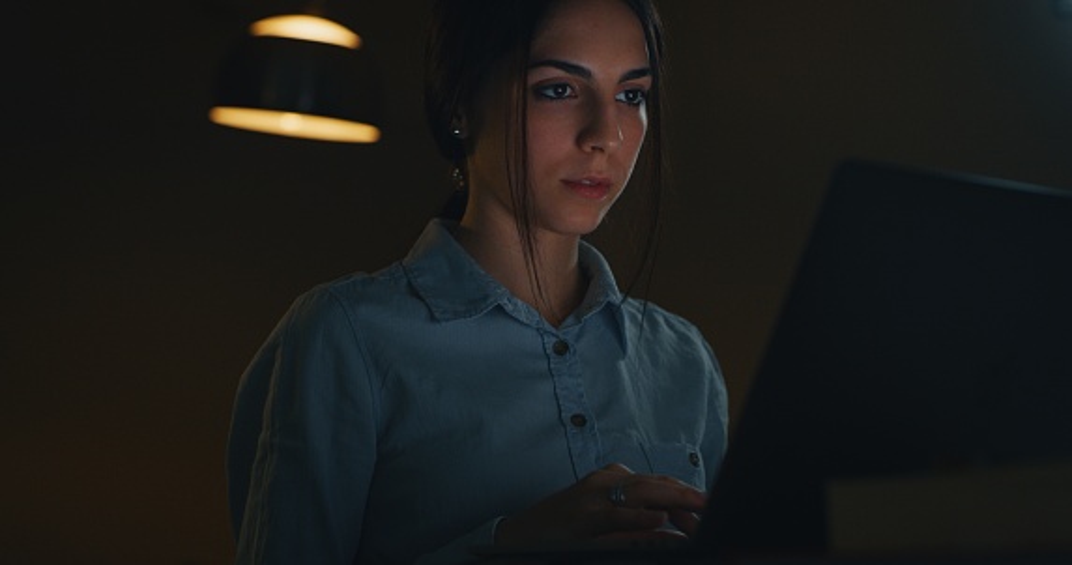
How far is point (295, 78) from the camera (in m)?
2.617
